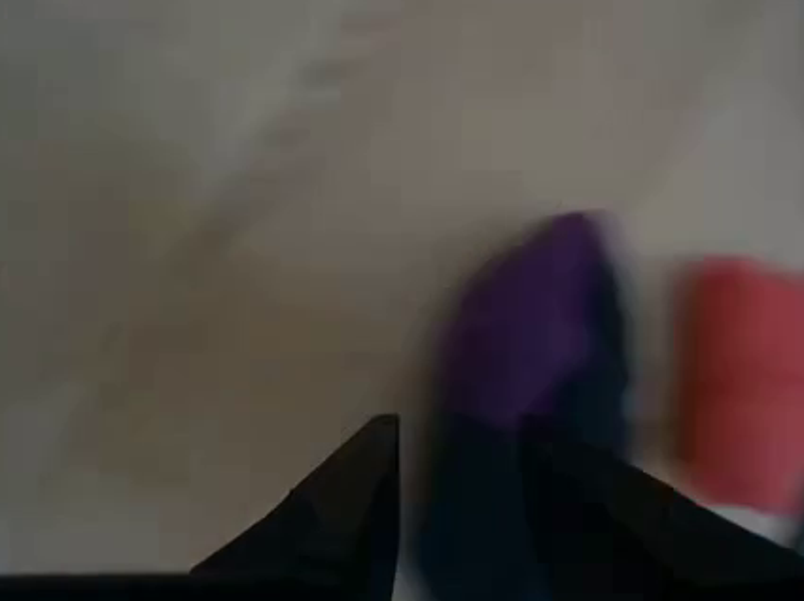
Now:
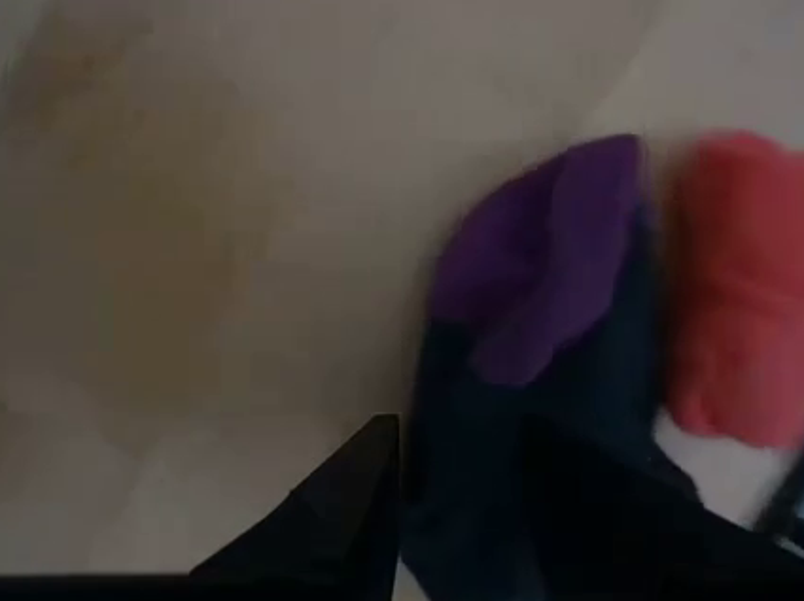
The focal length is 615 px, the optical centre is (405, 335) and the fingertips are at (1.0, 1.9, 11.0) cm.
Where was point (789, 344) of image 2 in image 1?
[778, 425]
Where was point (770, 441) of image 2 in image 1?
[763, 506]
